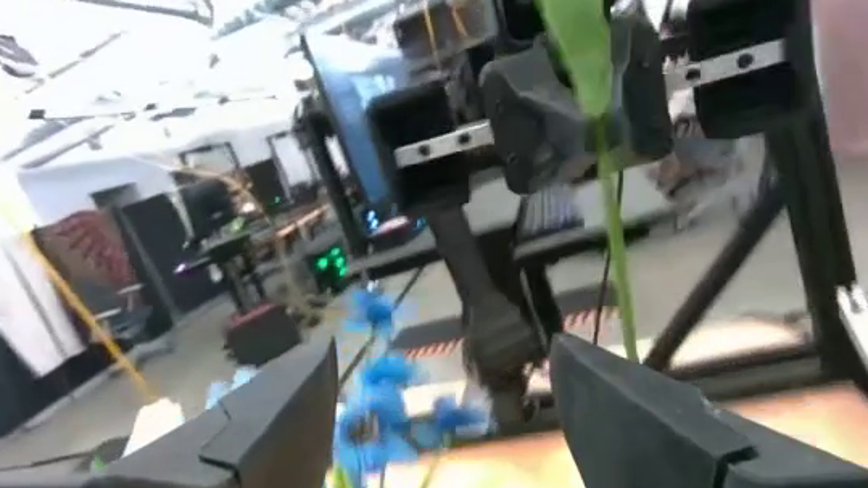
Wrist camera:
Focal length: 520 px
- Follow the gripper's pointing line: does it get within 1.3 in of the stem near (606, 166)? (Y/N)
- N
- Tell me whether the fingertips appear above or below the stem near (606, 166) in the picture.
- below
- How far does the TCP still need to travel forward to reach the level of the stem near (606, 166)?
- 4.5 in
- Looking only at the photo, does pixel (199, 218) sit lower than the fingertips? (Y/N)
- N
